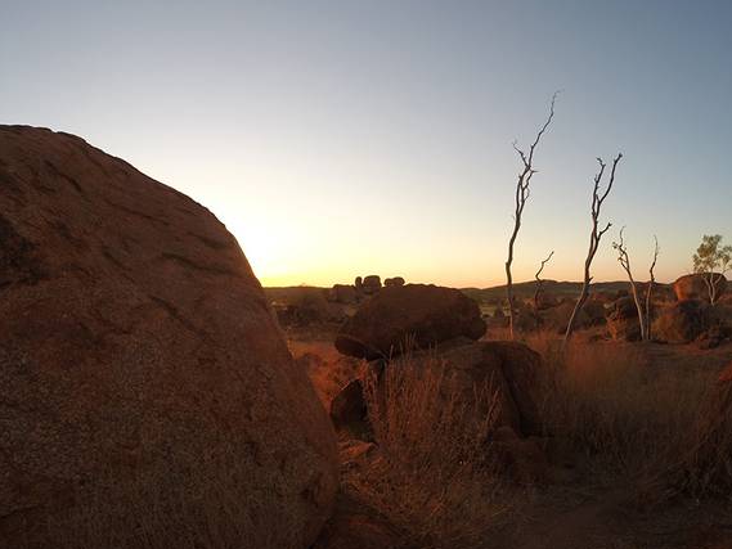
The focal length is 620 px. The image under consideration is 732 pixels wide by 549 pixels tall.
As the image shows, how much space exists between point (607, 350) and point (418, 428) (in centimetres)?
693

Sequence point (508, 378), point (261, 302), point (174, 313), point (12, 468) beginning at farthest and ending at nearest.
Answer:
point (508, 378), point (261, 302), point (174, 313), point (12, 468)

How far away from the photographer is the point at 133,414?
10.4ft

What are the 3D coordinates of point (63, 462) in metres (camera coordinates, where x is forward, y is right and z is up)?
(2.92, -1.41, -0.88)

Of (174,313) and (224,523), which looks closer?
(224,523)

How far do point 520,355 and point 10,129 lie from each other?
5.36 meters

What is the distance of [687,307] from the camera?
16490 mm

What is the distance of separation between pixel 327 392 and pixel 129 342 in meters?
5.32

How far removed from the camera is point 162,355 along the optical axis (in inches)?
134

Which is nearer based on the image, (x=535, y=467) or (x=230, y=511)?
(x=230, y=511)

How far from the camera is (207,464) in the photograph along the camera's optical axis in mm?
3239

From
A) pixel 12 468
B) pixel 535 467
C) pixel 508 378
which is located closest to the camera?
pixel 12 468

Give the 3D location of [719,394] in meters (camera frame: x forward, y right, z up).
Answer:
(5.27, 3.03, -1.03)

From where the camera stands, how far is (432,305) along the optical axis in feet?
26.1

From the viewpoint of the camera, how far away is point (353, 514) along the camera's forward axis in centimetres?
395

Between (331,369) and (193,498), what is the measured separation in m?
5.97

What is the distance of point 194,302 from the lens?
3.81 meters

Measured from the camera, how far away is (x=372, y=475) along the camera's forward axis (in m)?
4.68

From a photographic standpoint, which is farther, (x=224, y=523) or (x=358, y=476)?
(x=358, y=476)

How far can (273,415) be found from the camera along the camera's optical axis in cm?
363

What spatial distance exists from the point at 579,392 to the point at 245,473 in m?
4.87

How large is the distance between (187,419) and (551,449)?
4163 millimetres

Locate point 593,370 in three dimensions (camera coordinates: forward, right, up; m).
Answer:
(8.28, 3.05, -1.30)
